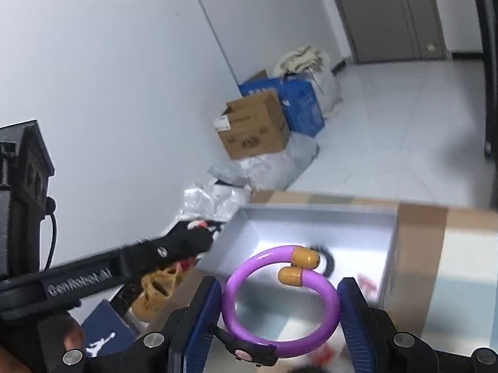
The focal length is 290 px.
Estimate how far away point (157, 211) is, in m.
1.08
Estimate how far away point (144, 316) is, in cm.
86.2
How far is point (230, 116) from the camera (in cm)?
113.9
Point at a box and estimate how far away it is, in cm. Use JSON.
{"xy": [252, 125], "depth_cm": 113.7}
